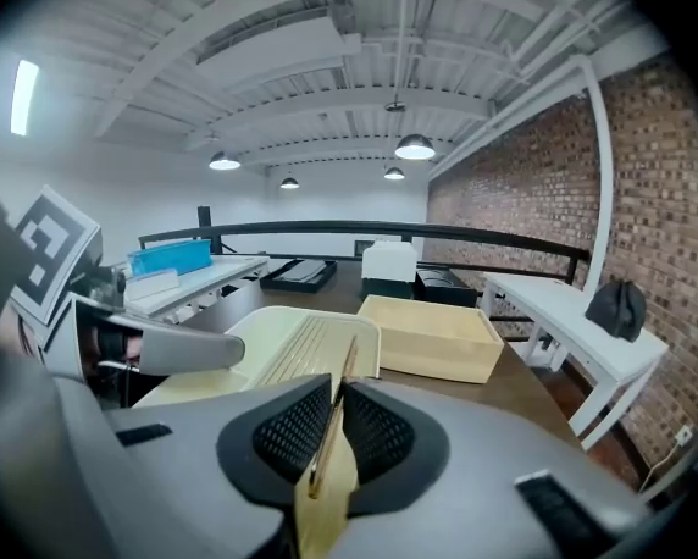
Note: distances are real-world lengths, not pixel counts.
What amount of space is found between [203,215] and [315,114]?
2761 millimetres

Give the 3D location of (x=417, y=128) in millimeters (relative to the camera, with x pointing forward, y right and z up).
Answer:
(3154, 1478, 3152)

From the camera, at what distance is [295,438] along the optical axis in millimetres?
67

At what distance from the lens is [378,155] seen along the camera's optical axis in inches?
189.47

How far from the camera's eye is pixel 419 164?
15.656 feet

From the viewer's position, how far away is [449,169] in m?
3.734

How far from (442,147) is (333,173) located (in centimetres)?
304.7

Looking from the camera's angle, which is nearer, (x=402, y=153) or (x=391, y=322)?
(x=391, y=322)

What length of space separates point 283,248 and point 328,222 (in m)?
4.732

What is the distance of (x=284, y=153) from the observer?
4.058 metres

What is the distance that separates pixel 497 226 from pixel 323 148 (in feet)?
13.287

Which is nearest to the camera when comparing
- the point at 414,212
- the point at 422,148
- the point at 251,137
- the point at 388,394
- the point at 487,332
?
the point at 388,394

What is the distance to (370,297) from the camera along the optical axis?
0.369m

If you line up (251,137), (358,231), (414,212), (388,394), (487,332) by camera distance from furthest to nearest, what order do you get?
(414,212) > (251,137) > (358,231) > (487,332) > (388,394)

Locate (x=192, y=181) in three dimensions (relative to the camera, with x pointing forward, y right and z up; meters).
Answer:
(2.969, -3.383, 2.193)

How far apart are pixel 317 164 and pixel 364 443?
20.319 feet

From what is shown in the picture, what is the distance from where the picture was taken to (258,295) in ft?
1.882

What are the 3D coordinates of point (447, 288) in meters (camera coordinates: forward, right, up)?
(0.444, 0.251, -0.022)

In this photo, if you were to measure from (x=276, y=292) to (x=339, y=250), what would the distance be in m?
5.032

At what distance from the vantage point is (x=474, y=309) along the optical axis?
12.49 inches

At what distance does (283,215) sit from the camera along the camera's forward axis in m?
5.576

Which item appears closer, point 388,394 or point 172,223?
point 388,394

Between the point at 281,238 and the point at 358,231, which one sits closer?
the point at 358,231
